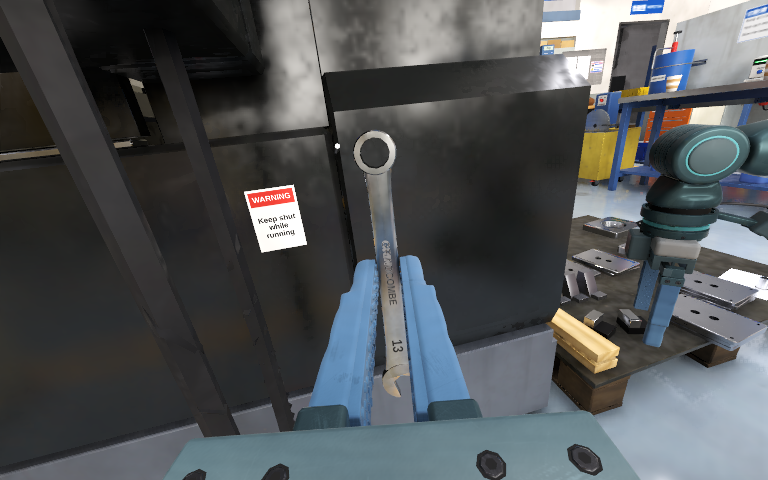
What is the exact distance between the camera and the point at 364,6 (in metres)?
0.54

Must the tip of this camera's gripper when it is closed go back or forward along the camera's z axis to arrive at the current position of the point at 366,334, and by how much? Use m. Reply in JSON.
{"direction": "back", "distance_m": 0.067}

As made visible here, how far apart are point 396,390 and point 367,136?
0.539ft

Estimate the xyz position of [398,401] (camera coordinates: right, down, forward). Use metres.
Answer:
(0.036, 0.396, 0.694)

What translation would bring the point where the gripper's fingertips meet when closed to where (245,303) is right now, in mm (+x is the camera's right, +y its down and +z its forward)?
(-175, 61, 186)

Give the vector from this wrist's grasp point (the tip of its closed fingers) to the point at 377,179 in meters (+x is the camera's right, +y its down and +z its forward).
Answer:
(-0.006, -0.049, -0.021)

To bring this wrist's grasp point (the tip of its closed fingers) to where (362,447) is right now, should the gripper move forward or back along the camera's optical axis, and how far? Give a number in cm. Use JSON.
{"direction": "back", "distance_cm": 11.5}

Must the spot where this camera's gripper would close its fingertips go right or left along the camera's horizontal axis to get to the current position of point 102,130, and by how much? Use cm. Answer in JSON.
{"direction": "left", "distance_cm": 15.6}

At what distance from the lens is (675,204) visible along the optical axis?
1.117 feet

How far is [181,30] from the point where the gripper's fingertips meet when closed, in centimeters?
29.7

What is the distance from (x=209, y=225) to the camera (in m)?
0.47

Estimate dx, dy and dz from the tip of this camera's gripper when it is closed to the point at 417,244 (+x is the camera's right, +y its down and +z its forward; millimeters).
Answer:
(65, -9, 403)

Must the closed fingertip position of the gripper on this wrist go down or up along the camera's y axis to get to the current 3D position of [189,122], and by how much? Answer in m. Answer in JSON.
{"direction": "up", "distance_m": 0.133}

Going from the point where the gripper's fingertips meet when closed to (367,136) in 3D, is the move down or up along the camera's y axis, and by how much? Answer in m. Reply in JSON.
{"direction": "up", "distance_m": 0.068}

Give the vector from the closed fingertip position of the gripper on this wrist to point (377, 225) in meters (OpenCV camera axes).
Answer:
(-0.006, -0.026, -0.013)

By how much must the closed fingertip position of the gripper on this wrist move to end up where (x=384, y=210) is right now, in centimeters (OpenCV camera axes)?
(-0.3, -3.4, -1.6)

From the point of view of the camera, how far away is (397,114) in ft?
1.57

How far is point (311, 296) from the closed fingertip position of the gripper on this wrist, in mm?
427
